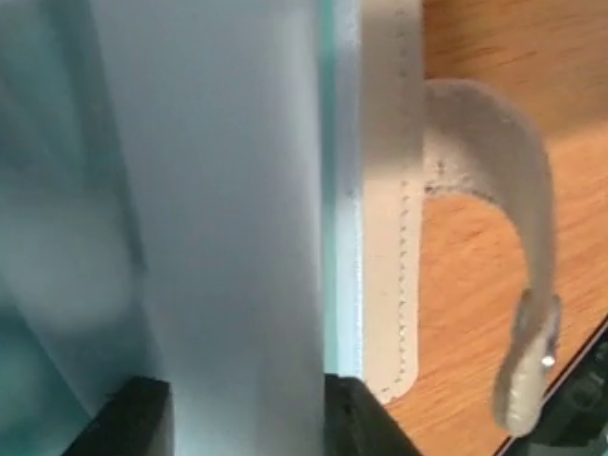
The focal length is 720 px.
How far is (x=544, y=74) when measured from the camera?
0.397 ft

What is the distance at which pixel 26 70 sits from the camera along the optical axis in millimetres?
66

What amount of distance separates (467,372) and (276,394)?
2.90 inches

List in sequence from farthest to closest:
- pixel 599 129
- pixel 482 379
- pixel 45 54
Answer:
pixel 482 379, pixel 599 129, pixel 45 54

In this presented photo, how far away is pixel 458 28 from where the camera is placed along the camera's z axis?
0.105 metres

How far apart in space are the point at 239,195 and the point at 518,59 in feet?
0.187

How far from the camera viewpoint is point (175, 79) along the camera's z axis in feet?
0.242

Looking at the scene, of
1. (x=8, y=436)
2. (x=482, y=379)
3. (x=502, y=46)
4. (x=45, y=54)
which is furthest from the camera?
(x=482, y=379)

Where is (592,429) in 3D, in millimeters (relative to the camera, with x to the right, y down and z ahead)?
(79, 55, 210)

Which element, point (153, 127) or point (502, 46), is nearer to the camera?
point (153, 127)

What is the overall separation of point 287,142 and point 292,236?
1.2cm

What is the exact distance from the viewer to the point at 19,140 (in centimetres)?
6.9

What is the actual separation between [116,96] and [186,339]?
34mm

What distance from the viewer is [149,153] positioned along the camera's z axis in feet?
0.254

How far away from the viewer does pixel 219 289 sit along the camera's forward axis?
0.090 m

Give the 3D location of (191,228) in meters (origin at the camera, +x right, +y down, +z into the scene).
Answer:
(-0.013, 0.000, 0.084)

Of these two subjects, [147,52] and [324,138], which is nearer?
[147,52]

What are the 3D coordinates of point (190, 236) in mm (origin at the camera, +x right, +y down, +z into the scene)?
(-14, 1, 85)

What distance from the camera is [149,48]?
0.233 feet

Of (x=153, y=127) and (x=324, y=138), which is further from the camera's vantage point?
(x=324, y=138)

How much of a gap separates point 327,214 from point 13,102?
5.0 cm

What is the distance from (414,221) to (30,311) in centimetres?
6.2

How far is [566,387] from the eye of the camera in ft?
0.618
